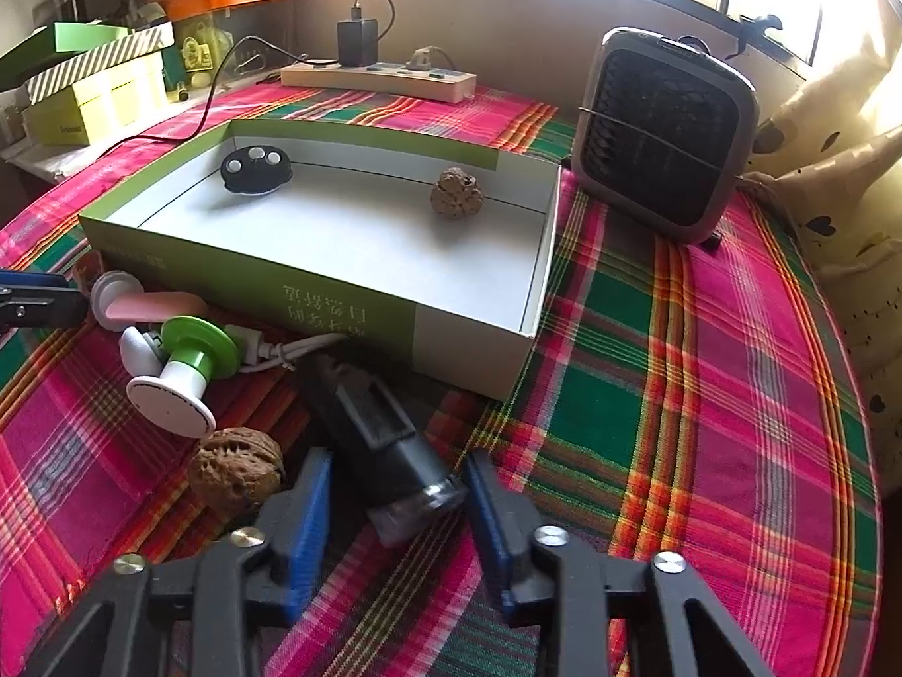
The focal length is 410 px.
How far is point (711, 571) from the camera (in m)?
0.099
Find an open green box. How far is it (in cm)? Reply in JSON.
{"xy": [331, 304], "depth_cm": 14.0}
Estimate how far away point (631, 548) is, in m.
0.109
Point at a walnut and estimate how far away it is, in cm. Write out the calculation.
Position in the image: (455, 192)
Opposite edges: (435, 182), (479, 210)
Size in pixels = sqrt((479 - 435)^2 + (210 - 182)^2) = 52 px
True size: about 2.7 cm
Distance = focal length * true size / size in pixels = 410 * 2.7 / 52 = 21.3 cm
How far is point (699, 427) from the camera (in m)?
0.137
